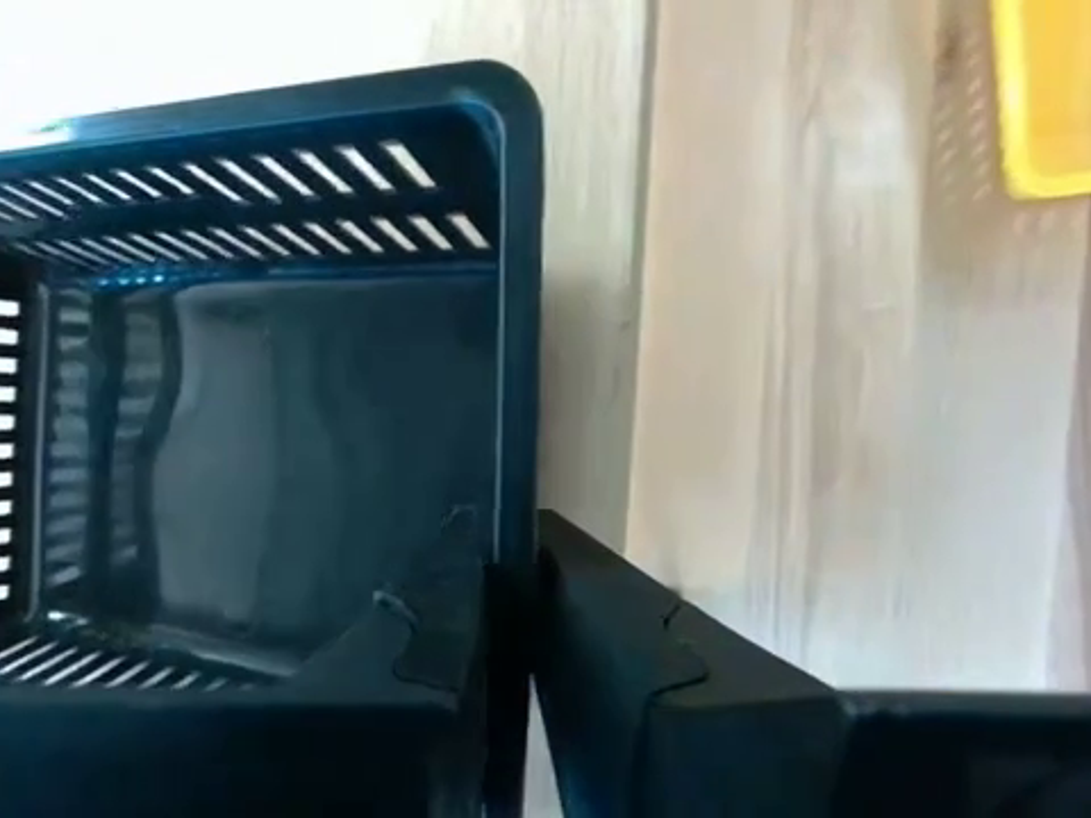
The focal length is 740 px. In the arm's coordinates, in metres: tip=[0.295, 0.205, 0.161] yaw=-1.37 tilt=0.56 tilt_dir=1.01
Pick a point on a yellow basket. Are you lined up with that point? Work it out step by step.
Yellow basket: at (1085, 48)
Spot straight below the gripper: (678, 478)
Gap right in the picture ≈ 0.124 m
Gap up in the picture ≈ 0.136 m
Picture right, in the arm's axes = (cos(yaw), sin(yaw)) = (cos(-1.37), sin(-1.37)) = (0.199, -0.980)
Picture up, in the arm's axes = (-sin(yaw), cos(yaw)) = (0.980, 0.199)
Move = gap right × picture right + gap up × picture up = 0.124 × (0.199, -0.980) + 0.136 × (0.980, 0.199) = (0.158, -0.094) m
Target = tip + move = (0.295, 0.205) + (0.158, -0.094) = (0.453, 0.111) m
Distance to move = √(0.158² + (-0.094)²) = 0.184 m
Lined up (within 0.02 m)? 0.184 ≥ 0.02, so no
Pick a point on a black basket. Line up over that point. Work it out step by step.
Black basket: at (144, 548)
Spot straight below the gripper: (678, 478)
Gap right in the picture ≈ -0.131 m
Gap up in the picture ≈ -0.016 m
Picture right, in the arm's axes = (cos(yaw), sin(yaw)) = (cos(-1.37), sin(-1.37)) = (0.199, -0.980)
Picture up, in the arm's axes = (-sin(yaw), cos(yaw)) = (0.980, 0.199)
Move = gap right × picture right + gap up × picture up = -0.131 × (0.199, -0.980) + (-0.016) × (0.980, 0.199) = (-0.042, 0.125) m
Target = tip + move = (0.295, 0.205) + (-0.042, 0.125) = (0.253, 0.330) m
Distance to move = √((-0.042)² + 0.125²) = 0.132 m
Lined up already (within 0.02 m)? 0.132 ≥ 0.02, so no
